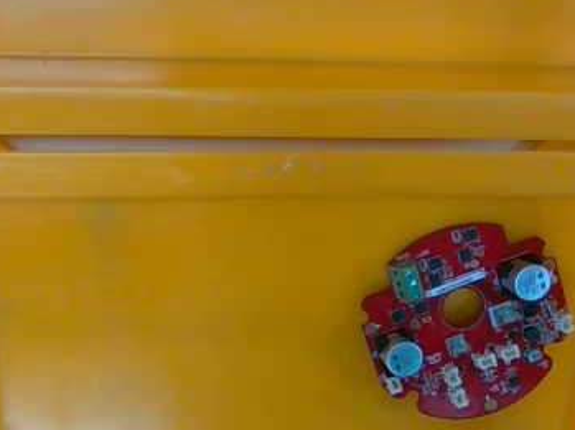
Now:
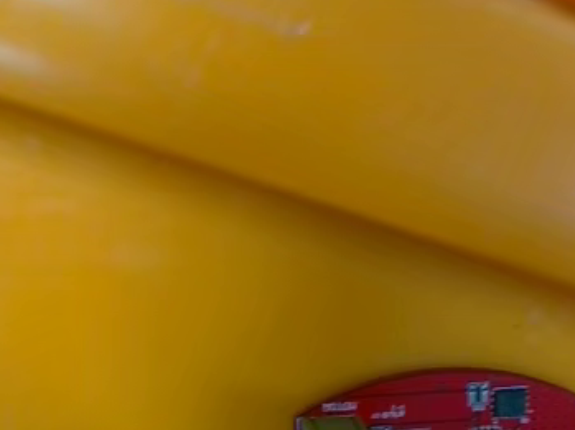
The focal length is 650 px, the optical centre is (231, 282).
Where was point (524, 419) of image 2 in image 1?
[478, 240]
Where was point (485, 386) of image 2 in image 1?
[458, 231]
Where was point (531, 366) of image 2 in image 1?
[475, 218]
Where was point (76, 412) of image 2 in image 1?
[301, 289]
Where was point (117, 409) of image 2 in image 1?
[317, 283]
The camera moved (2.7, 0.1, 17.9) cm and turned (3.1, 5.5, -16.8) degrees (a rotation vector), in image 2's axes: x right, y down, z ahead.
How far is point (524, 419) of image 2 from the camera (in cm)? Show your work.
In image 1: (478, 240)
Lens distortion: small
With the camera's turn undone = (478, 240) rotated by (-3.1, -5.5, 16.8) degrees = (406, 338)
Parallax in x = 406 - 524 = -118 px
Pixels from centre = 406 - 231 = 175 px
Depth = (focal length * move right - pixels from centre * move ahead) / parallax = (650 * 2.7 - 175 * 17.9) / (-118) = (1755 - 3132.5) / (-118) = -1377.5 / (-118) = 11.7 cm
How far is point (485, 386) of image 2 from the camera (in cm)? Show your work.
In image 1: (458, 231)
Lens distortion: small
With the camera's turn undone = (458, 231) rotated by (-3.1, -5.5, 16.8) degrees = (391, 324)
Parallax in x = 391 - 485 = -94 px
Pixels from centre = 391 - 231 = 160 px
Depth = (focal length * move right - pixels from centre * move ahead) / parallax = (650 * 2.7 - 160 * 17.9) / (-94) = (1755 - 2864) / (-94) = -1109 / (-94) = 11.8 cm
